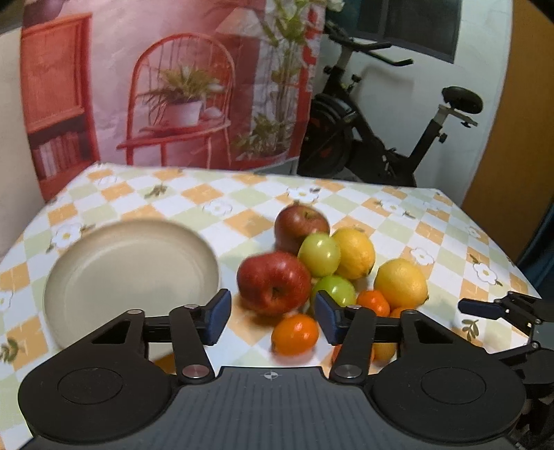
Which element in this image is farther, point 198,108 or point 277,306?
point 198,108

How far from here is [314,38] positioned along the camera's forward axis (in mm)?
913

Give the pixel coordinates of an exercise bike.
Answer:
(380, 138)

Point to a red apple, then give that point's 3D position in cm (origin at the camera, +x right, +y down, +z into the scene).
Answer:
[274, 282], at (0.2, 3.7, 19.9)

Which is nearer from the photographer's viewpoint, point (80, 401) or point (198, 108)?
point (80, 401)

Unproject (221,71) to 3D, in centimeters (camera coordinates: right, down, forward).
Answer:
(-16.6, -53.7, 72.3)

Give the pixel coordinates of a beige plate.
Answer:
[132,276]

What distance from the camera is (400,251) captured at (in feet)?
1.04

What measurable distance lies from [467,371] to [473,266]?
369mm

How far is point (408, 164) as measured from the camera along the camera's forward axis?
1.02 metres

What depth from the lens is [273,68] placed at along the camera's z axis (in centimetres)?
86.4

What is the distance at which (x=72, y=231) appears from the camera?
0.894 feet

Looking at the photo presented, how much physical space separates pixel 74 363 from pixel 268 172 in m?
1.18

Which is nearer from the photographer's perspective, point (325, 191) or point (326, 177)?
point (325, 191)

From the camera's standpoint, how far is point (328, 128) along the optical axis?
1210 mm

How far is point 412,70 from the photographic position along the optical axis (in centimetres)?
100.6

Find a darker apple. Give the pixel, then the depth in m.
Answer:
(301, 225), 0.261 m

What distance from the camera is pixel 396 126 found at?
1.21 meters

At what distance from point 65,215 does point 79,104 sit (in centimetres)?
38.2

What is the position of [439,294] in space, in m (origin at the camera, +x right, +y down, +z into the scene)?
(0.202, 0.072, 0.259)

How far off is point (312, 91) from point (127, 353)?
1.28 meters
